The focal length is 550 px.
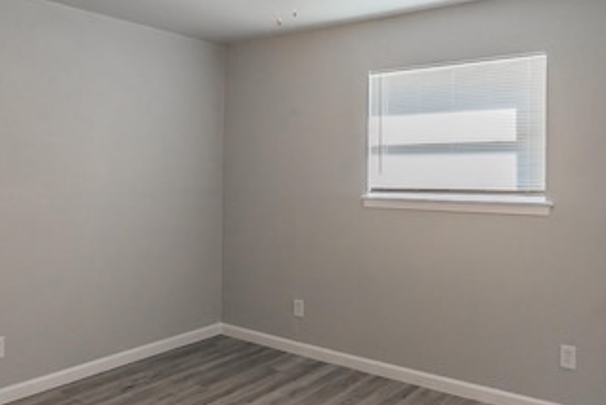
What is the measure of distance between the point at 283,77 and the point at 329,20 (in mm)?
653

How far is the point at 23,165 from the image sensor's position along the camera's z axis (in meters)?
3.33

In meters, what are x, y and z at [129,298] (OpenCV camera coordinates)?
(-1.29, 0.70, 4.01)

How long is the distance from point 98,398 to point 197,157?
1.98 m

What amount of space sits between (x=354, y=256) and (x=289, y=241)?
0.59m

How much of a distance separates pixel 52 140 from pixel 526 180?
2998mm

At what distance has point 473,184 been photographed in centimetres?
356

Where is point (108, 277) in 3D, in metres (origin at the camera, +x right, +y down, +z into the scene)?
(-1.40, 0.53, 3.86)

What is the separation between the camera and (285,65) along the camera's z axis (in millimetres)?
4302

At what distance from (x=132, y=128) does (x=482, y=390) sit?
9.71ft

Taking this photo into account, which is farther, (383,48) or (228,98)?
(228,98)

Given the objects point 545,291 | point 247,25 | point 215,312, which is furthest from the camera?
point 215,312

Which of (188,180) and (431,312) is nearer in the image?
(431,312)

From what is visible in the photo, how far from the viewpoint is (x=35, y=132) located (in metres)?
3.37

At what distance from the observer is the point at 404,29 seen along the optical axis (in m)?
3.72

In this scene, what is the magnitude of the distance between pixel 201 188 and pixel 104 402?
1841 mm

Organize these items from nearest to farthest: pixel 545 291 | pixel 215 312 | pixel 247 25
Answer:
pixel 545 291 → pixel 247 25 → pixel 215 312

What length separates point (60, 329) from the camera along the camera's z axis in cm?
358

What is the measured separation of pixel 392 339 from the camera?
12.6 feet

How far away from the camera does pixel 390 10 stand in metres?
3.62

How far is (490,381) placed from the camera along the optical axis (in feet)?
11.4

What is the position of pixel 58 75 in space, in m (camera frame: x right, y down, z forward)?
(-1.61, -0.84, 3.47)

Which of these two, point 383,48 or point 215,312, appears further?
point 215,312
